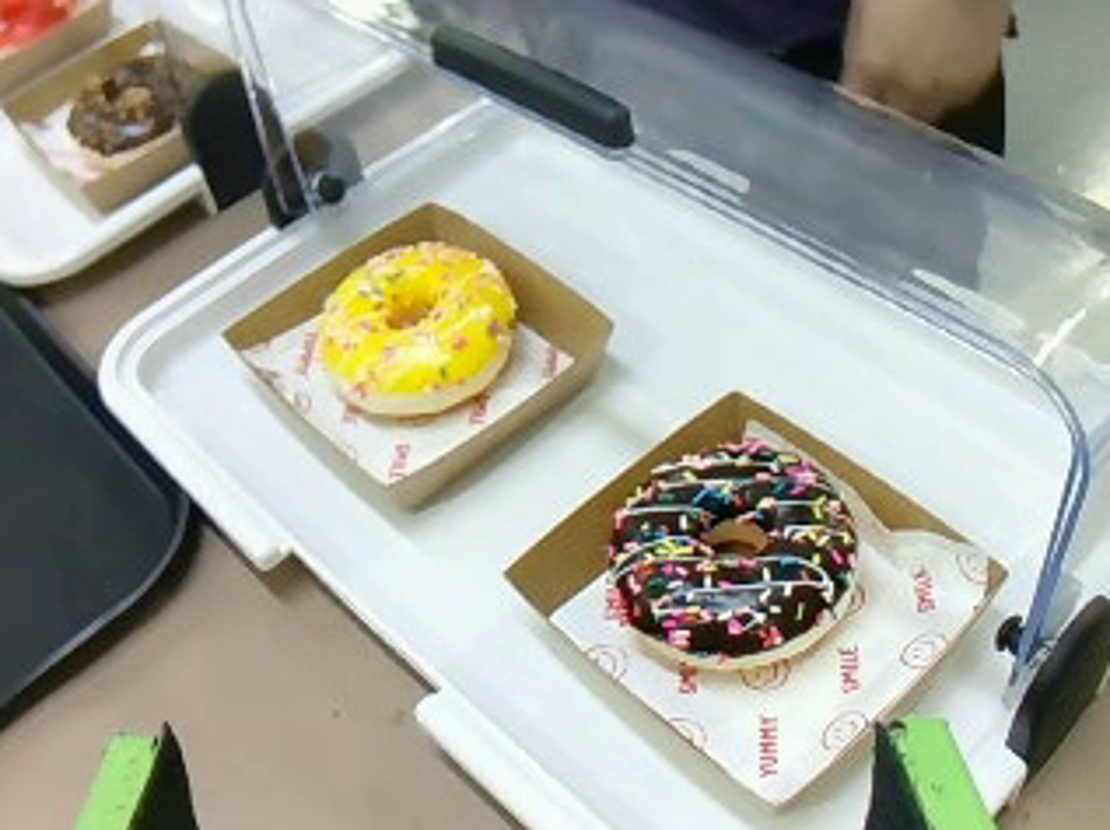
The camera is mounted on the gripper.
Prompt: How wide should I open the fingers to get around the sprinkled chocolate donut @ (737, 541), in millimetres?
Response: 92 millimetres

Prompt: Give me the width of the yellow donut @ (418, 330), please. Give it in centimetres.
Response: 9.0 centimetres

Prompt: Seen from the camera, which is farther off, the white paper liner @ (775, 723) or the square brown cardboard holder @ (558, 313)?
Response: the square brown cardboard holder

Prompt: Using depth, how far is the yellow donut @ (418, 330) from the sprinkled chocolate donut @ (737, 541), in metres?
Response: 0.186 metres

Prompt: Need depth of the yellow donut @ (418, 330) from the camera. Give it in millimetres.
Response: 564 millimetres

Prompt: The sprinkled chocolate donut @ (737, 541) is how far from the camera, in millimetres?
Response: 461 millimetres

